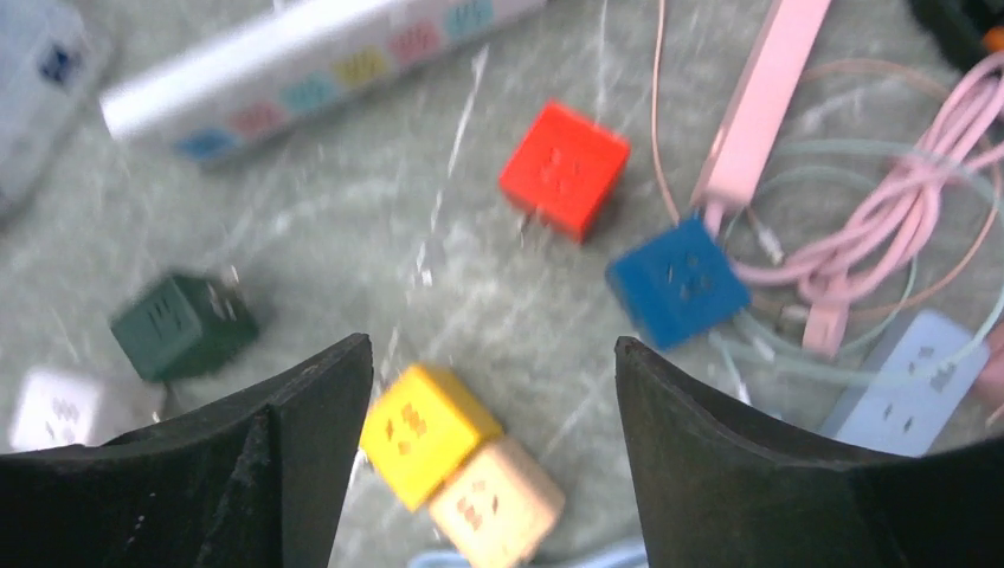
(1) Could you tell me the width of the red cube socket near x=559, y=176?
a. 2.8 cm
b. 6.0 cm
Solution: b.
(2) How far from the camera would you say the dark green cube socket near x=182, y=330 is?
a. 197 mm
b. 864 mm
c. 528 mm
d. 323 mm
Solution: d.
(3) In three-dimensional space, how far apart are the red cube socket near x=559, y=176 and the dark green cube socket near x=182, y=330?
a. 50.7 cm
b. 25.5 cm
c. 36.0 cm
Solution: b.
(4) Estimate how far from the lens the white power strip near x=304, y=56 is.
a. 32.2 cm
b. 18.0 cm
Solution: a.
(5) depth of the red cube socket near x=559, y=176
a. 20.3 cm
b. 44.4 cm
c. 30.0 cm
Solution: c.
